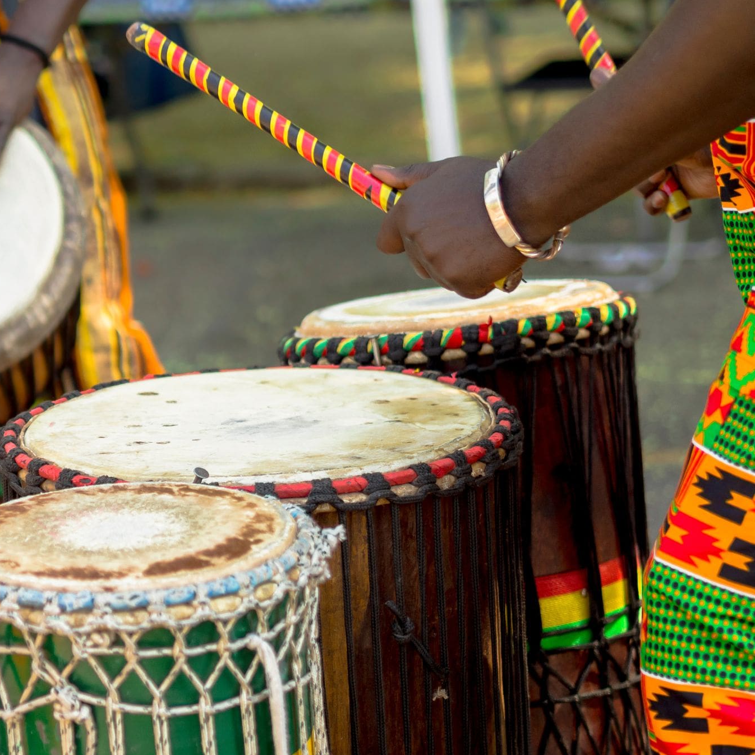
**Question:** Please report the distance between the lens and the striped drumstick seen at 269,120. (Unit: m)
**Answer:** 1.58

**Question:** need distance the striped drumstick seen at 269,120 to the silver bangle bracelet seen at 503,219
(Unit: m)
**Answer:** 0.25

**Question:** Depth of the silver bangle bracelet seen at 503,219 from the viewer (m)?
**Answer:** 1.40

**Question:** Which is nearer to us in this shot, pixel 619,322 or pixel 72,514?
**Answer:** pixel 72,514

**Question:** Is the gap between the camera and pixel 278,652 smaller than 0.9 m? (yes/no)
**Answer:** No

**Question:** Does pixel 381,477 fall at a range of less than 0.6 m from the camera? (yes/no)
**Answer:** No

